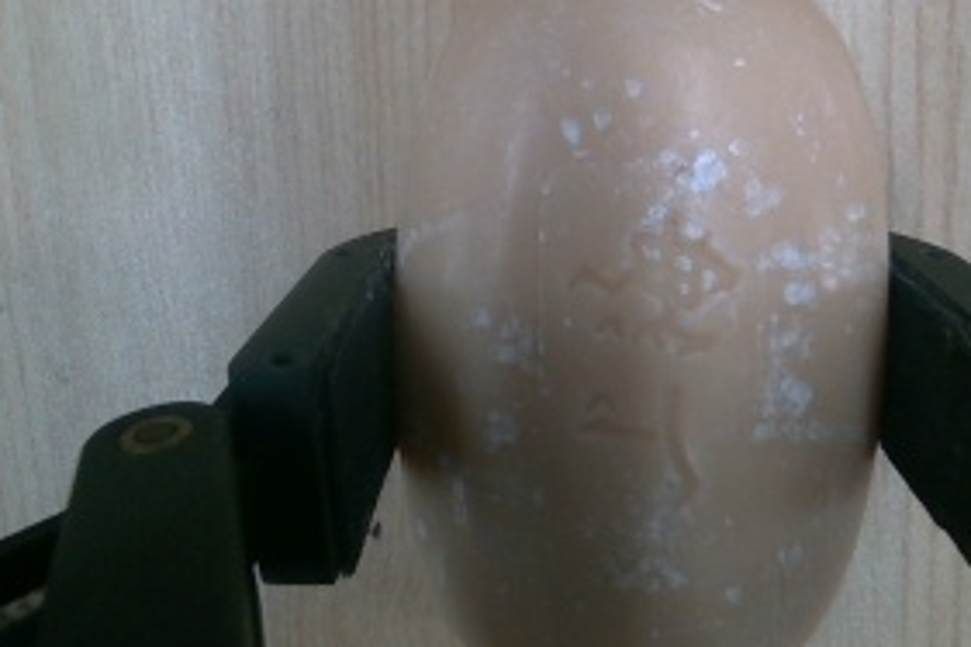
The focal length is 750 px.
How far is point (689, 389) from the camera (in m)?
0.066
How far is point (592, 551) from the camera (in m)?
0.069
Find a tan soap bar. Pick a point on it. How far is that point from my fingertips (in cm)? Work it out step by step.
Where the fingertips would meet: pixel (631, 289), depth ≈ 11.2 cm
Tan soap bar: pixel (640, 278), depth ≈ 6.5 cm
Ahead = object depth - fingertip depth = 6.5 - 11.2 = -4.7 cm
Right of the fingertips ≈ -0.3 cm
Down from the fingertips ≈ -0.4 cm
Distance = √(ahead² + right² + down²) = √((-4.7)² + (-0.3)² + (-0.4)²) = 4.7 cm
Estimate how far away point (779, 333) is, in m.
0.068
